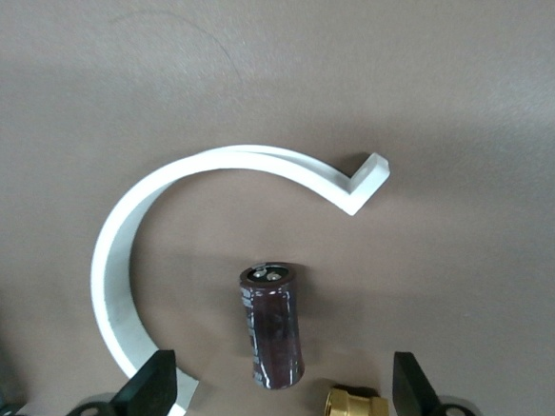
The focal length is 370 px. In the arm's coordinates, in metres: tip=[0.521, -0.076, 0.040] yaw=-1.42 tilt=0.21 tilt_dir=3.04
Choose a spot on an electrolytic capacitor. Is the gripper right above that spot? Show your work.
Electrolytic capacitor: pixel (273, 327)
Where the gripper would land: (289, 340)
Offset right in the image ≈ -0.007 m
Offset up in the image ≈ 0.009 m
Image right, in the arm's axes = (cos(yaw), sin(yaw)) = (cos(-1.42), sin(-1.42)) = (0.150, -0.989)
Image up, in the arm's axes = (-sin(yaw), cos(yaw)) = (0.989, 0.150)
Move = offset right × image right + offset up × image up = -0.007 × (0.150, -0.989) + 0.009 × (0.989, 0.150) = (0.008, 0.008) m
Target = tip + move = (0.521, -0.076) + (0.008, 0.008) = (0.529, -0.068) m
Distance to move = √(0.008² + 0.008²) = 0.011 m
Lined up (within 0.02 m)? 0.011 < 0.02, so yes
